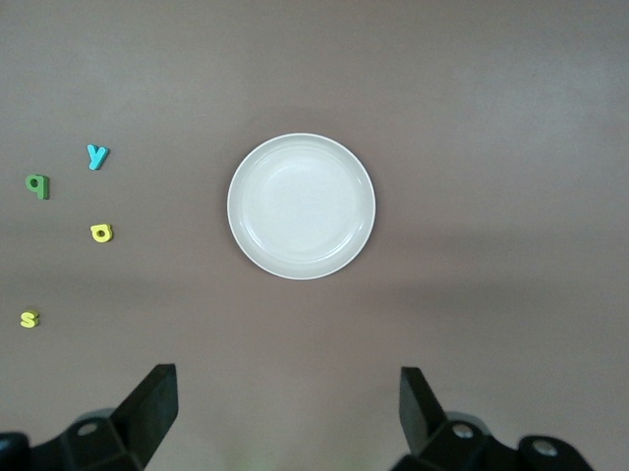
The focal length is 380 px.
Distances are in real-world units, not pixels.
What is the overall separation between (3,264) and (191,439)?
0.39 meters

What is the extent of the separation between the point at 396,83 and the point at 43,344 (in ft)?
2.11

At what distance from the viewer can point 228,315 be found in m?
0.57

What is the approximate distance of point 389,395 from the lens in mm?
604

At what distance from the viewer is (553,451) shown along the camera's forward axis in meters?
0.09

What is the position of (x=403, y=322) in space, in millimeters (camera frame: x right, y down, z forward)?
(131, 129, 575)

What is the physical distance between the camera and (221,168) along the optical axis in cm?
52.0

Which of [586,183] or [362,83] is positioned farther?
[586,183]

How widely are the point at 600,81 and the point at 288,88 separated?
0.41 meters

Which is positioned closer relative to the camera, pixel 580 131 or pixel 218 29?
pixel 218 29

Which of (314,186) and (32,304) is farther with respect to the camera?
(32,304)

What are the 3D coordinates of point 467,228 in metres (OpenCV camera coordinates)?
(0.215, -0.013, 0.544)

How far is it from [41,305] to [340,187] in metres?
0.48

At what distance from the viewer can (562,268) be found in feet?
1.83

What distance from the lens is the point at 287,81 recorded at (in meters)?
0.49

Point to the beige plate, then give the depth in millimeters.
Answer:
(300, 206), 530 millimeters

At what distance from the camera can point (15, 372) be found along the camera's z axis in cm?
58.7

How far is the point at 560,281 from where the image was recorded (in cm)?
56.3

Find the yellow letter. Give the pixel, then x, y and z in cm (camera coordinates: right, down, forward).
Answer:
[101, 233], at (-30.7, -0.6, 53.9)
